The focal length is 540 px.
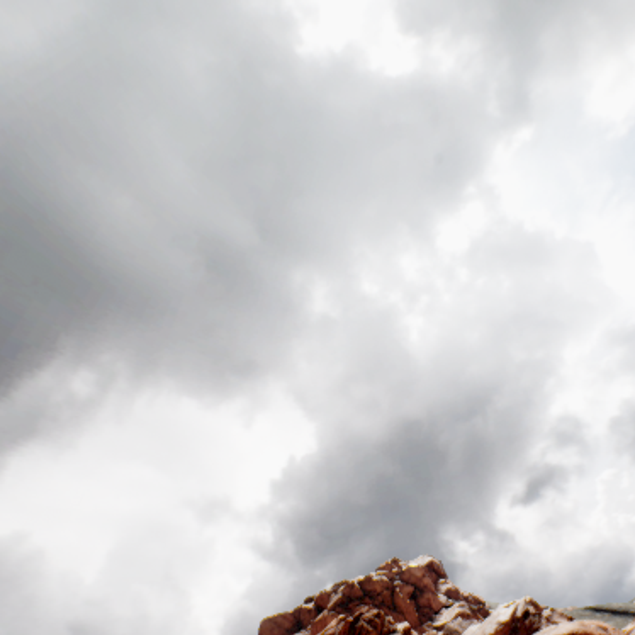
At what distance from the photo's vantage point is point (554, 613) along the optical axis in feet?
110

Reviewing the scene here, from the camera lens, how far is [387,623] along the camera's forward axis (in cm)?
4685

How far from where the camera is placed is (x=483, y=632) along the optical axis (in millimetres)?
35532

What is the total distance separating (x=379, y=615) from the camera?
155ft
